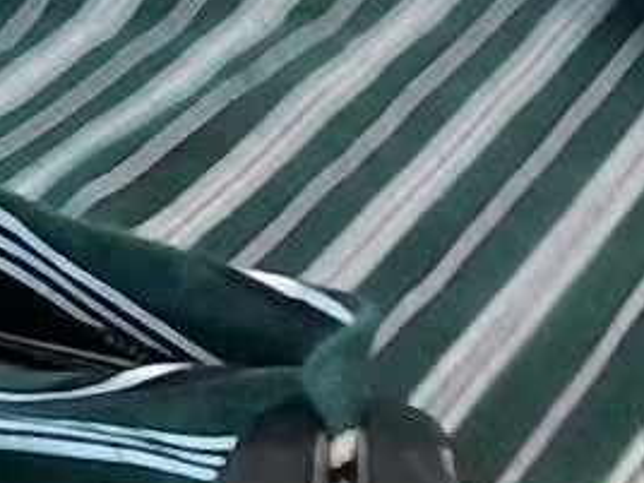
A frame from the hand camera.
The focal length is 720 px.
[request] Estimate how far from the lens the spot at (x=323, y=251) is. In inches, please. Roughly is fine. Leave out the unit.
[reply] 6
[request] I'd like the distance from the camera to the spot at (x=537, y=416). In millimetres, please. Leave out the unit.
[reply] 122
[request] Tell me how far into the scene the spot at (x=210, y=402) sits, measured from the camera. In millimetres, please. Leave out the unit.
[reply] 86
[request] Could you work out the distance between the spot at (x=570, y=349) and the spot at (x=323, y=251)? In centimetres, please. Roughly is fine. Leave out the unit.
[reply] 6
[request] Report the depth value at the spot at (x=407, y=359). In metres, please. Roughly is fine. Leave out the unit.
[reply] 0.13
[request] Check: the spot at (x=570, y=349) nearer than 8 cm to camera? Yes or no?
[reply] No
